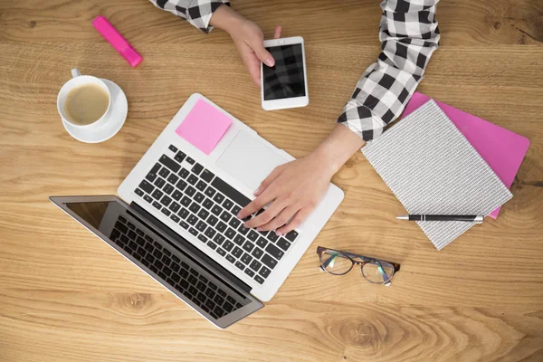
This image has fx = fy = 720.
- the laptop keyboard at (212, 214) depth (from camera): 124 cm
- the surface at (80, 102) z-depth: 124 cm
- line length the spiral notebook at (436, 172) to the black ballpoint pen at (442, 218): 8 cm
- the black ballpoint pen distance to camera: 121 cm
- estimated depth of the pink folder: 124 cm
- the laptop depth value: 124 cm
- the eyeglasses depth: 123 cm
